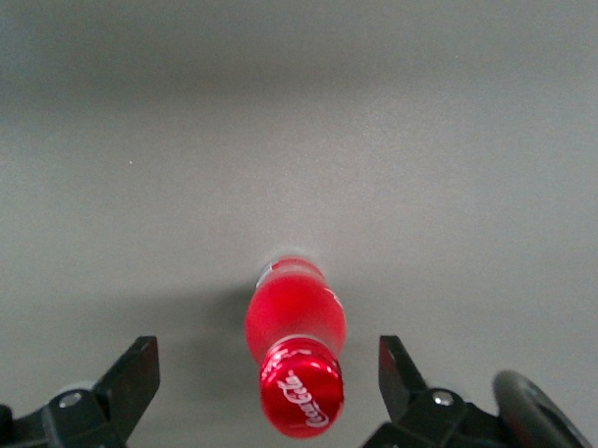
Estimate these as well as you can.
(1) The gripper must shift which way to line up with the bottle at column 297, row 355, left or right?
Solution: right
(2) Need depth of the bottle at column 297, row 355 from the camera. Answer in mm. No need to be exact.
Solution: 112 mm
